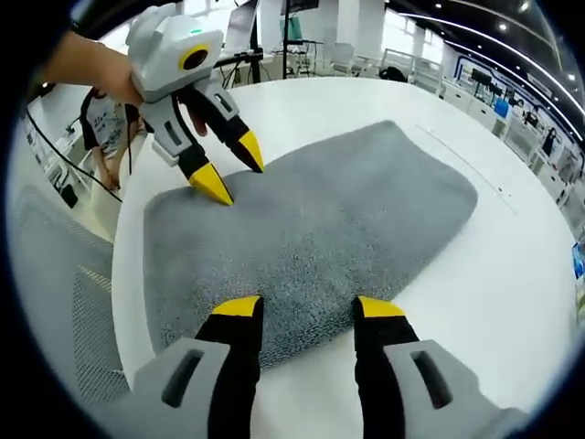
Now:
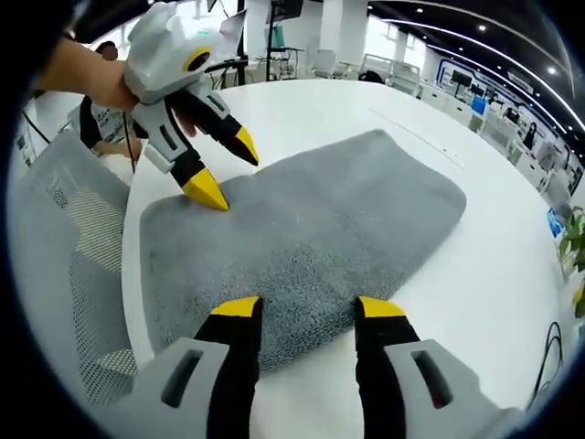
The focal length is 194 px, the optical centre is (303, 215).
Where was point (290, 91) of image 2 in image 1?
[315, 92]
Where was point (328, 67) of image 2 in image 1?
[346, 61]
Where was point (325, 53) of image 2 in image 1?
[343, 46]
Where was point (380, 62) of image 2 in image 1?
[400, 58]
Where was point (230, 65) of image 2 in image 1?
[243, 59]
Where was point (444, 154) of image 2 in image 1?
[499, 193]
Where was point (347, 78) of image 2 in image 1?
[366, 73]
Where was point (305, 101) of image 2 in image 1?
[338, 109]
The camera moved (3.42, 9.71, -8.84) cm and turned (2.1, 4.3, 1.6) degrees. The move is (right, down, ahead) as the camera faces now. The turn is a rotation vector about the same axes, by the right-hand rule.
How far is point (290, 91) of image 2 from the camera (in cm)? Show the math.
In image 1: (315, 92)
Lens distortion: too large to triangulate
Estimated depth ≈ 55.0 cm
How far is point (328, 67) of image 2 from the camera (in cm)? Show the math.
In image 1: (346, 61)
Lens distortion: too large to triangulate
Estimated depth ≈ 265.8 cm
